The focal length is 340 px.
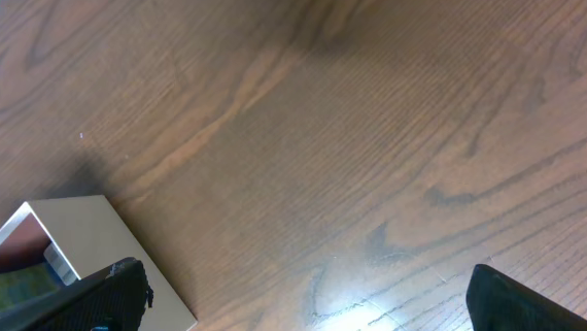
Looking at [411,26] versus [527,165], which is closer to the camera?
[527,165]

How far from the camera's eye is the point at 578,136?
0.939 ft

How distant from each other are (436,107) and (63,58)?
0.450 m

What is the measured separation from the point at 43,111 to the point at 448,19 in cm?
48.9

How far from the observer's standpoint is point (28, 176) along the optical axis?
0.436 m

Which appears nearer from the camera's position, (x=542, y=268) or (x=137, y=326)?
(x=137, y=326)

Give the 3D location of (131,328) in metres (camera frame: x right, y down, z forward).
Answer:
(-0.044, 0.045, 0.092)

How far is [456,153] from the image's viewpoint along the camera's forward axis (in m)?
0.310

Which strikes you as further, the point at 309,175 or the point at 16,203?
the point at 16,203

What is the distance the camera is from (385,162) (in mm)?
326

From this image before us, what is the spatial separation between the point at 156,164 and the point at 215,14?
0.183m

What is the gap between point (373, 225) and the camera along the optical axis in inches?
12.90

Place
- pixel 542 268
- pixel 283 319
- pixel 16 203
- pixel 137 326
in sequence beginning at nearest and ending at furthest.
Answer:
1. pixel 137 326
2. pixel 542 268
3. pixel 283 319
4. pixel 16 203

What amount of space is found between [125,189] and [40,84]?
187 millimetres

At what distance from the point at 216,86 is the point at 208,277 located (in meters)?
0.212

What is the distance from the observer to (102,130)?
41.0 centimetres

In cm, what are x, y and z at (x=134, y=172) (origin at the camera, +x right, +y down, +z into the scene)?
(-18.7, 0.9, 39.7)

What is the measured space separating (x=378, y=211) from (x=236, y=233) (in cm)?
15.2

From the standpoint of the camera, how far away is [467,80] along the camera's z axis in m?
0.310

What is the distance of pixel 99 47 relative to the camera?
0.415 m

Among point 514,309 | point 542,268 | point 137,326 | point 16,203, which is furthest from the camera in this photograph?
point 16,203

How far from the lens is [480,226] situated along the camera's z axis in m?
0.304

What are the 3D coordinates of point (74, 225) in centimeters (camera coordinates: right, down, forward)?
(-21.9, 6.0, 33.8)
